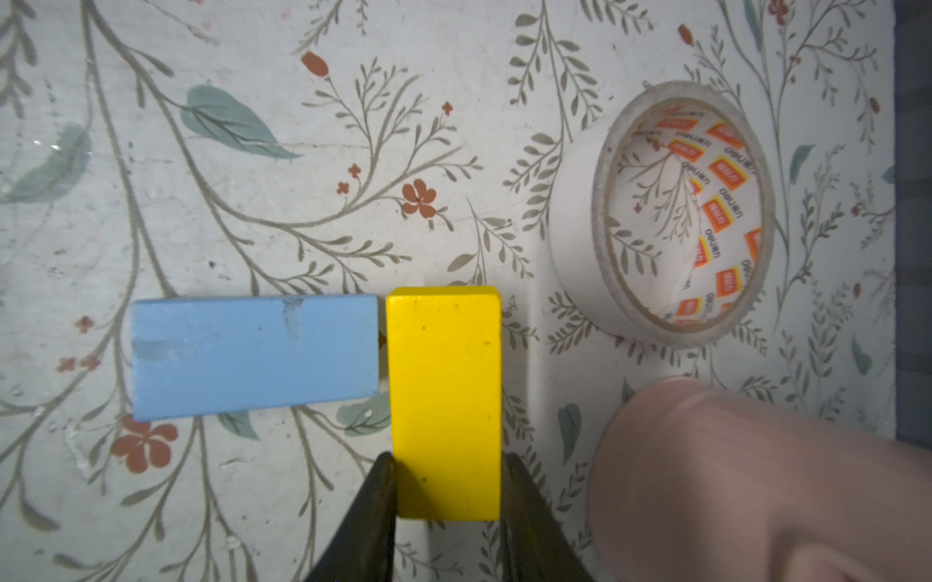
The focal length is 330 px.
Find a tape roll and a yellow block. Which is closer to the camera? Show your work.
Tape roll: at (661, 199), depth ≈ 14.9 cm
Yellow block: at (441, 322), depth ≈ 8.4 cm
Comparison: 8.4 < 14.9
Closer to the camera: yellow block
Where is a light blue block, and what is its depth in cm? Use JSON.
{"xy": [257, 352], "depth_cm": 8.9}
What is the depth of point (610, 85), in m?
0.14
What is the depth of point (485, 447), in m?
0.09
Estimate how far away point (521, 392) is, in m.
0.13
